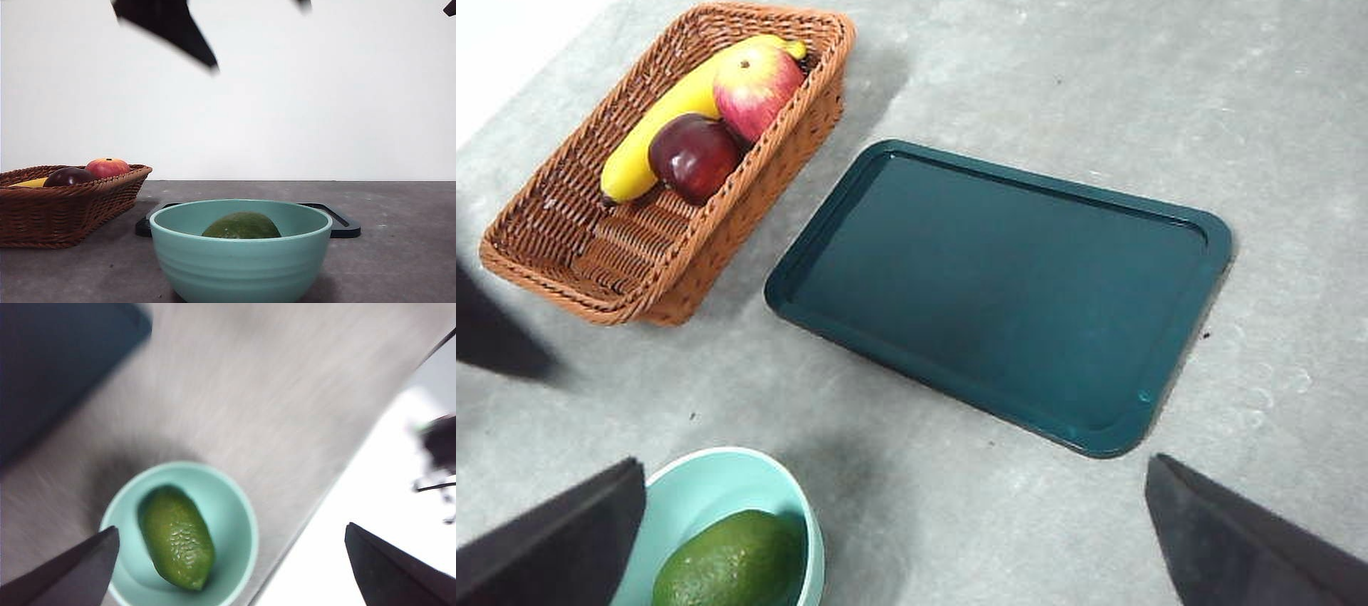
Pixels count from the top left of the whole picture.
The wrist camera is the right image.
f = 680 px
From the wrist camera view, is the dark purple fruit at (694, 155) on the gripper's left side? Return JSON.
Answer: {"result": true}
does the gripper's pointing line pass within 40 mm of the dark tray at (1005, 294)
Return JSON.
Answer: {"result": false}
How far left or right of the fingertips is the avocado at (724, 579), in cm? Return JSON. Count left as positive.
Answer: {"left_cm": 8.3}
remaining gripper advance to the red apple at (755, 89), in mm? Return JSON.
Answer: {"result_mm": 411}
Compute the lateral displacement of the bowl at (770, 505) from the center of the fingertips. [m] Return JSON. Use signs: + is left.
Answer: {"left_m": 0.069}
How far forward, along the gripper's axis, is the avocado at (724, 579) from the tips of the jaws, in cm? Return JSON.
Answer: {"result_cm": 15.8}
